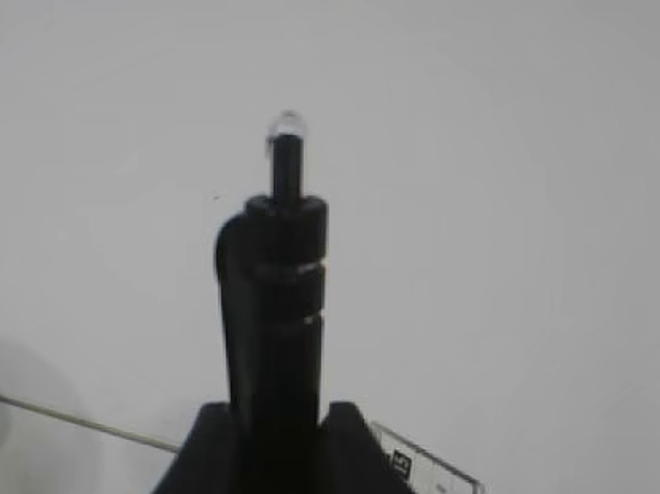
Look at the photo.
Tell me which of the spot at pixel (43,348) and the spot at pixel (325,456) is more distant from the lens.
The spot at pixel (43,348)
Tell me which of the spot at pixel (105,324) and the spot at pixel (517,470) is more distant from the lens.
The spot at pixel (105,324)
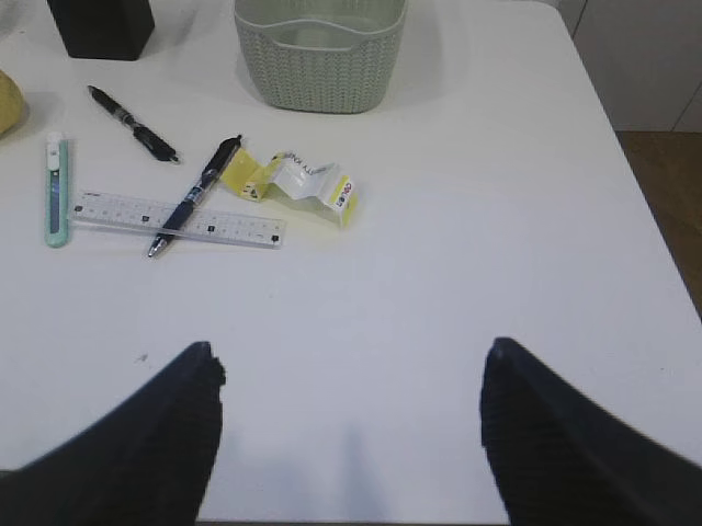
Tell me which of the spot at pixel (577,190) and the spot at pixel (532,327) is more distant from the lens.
The spot at pixel (577,190)
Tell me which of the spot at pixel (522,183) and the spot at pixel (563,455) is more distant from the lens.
The spot at pixel (522,183)
